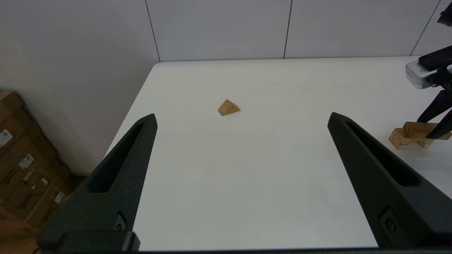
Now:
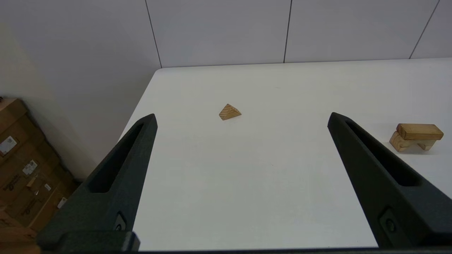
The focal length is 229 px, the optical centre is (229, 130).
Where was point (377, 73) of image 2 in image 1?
[378, 70]
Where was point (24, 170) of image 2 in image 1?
[20, 164]
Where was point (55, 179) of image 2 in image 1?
[52, 173]
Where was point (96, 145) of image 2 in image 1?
[93, 139]
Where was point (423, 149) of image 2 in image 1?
[422, 146]
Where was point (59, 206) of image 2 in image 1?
[57, 201]
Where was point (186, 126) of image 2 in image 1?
[185, 122]
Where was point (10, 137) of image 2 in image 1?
[5, 131]
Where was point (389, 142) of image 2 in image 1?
[388, 140]
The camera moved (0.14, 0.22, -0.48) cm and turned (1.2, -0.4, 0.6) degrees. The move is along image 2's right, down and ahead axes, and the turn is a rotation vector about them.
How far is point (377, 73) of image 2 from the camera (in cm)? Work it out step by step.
Match in image 1: (378, 70)
Lens distortion: small
Without the rotation = (378, 70) rotated by (-1.2, 0.4, -0.6) degrees = (379, 73)
Shift in x = 379 - 377 = 2 px, too small to triangulate
Estimated depth ~ 66.9 cm
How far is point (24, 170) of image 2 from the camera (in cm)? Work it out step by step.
Match in image 1: (20, 164)
Lens distortion: small
Without the rotation = (20, 164) rotated by (-1.2, 0.4, -0.6) degrees = (23, 171)
Shift in x = 23 - 24 = -1 px, too small to triangulate
Estimated depth ~ 90.7 cm
